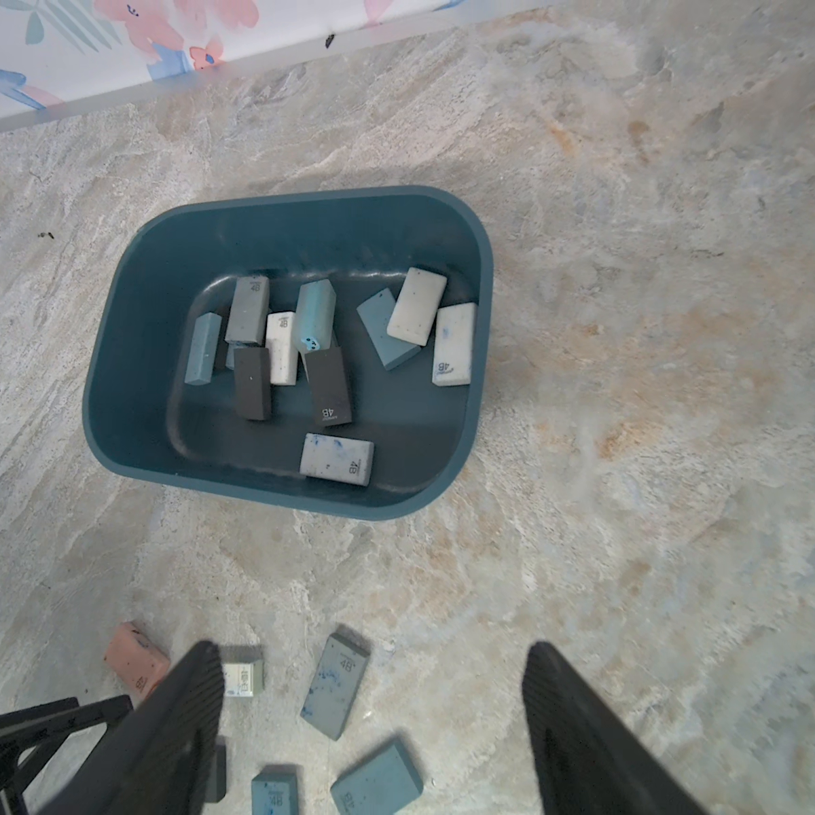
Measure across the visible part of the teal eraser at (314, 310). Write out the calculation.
Physical size ≈ 4.6 cm
Opposite edges: (311, 350), (318, 280)
Apparent size = √((318 - 311)² + (350 - 280)²) = 70 px
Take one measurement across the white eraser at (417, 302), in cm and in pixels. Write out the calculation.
Physical size ≈ 4.4 cm
Opposite edges: (405, 340), (428, 272)
Apparent size = √((428 - 405)² + (340 - 272)²) = 72 px
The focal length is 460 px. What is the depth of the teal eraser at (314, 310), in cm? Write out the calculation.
Depth = focal length × physical size / apparent size = 460 × 4.6 / 70 = 30.2 cm
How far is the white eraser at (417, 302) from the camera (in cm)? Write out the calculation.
Depth = focal length × physical size / apparent size = 460 × 4.4 / 72 = 28.1 cm
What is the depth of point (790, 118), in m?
0.252
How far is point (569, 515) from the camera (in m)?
0.244
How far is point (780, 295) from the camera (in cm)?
23.5
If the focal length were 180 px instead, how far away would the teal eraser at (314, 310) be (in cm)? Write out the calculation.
Depth = focal length × physical size / apparent size = 180 × 4.6 / 70 = 11.8 cm
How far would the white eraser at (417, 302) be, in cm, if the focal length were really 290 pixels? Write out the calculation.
Depth = focal length × physical size / apparent size = 290 × 4.4 / 72 = 17.7 cm
